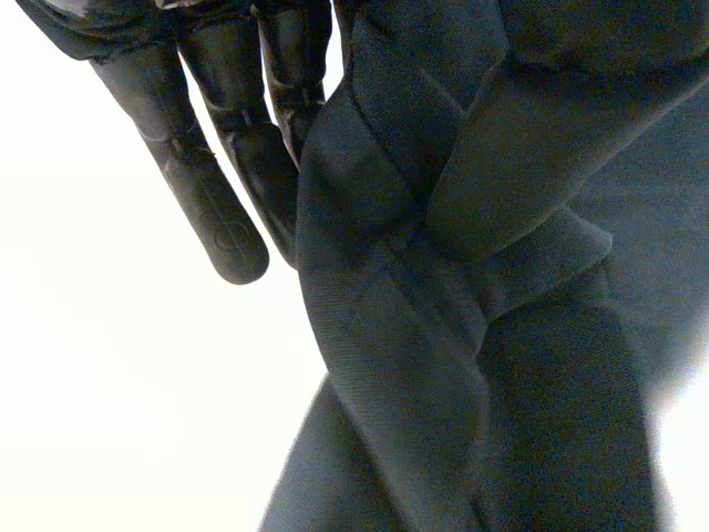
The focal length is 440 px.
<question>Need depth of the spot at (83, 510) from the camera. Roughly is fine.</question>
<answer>61 cm</answer>
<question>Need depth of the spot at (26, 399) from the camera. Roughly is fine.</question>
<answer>58 cm</answer>
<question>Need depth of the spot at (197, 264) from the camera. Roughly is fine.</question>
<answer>66 cm</answer>
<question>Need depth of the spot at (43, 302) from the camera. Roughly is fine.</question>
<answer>58 cm</answer>
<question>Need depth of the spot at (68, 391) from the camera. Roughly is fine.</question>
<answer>60 cm</answer>
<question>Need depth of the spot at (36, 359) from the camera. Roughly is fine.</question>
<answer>58 cm</answer>
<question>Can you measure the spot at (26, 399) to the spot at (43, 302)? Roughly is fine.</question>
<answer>13 cm</answer>
